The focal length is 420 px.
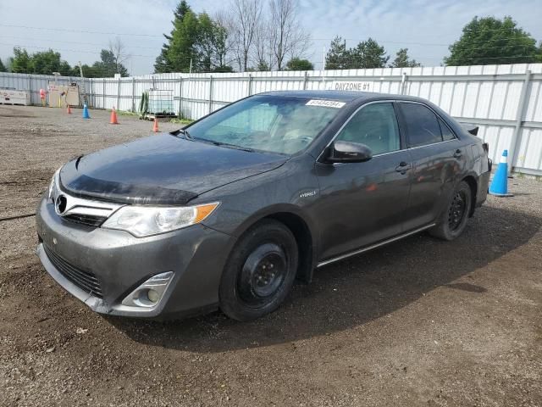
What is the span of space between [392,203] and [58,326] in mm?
2865

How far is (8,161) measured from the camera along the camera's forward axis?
8.76m

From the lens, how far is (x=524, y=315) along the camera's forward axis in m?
3.47

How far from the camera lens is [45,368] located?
2449mm

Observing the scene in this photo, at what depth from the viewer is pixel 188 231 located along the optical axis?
8.14 ft

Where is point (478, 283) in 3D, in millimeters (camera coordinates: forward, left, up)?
(4043, -1983, -763)

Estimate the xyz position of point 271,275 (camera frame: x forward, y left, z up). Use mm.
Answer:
(3088, -3, -521)

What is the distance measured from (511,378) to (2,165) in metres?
8.97

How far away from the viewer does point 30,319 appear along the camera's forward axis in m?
2.93

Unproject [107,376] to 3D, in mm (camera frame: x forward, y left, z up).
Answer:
(2418, 930, -983)

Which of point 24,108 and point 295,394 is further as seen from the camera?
point 24,108

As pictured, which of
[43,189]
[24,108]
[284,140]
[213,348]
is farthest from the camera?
[24,108]

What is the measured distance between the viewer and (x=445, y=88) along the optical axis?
11.5 meters

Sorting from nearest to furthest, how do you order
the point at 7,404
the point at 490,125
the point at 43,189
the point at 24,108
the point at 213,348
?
1. the point at 7,404
2. the point at 213,348
3. the point at 43,189
4. the point at 490,125
5. the point at 24,108

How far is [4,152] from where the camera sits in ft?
32.6

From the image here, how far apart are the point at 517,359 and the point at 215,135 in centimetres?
290

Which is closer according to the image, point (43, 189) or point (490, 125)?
point (43, 189)

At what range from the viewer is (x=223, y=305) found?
2.80 m

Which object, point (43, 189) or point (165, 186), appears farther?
point (43, 189)

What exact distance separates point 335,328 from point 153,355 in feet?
4.17

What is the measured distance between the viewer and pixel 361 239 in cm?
369

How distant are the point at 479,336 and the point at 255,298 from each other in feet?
5.47

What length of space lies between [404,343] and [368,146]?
5.49 feet
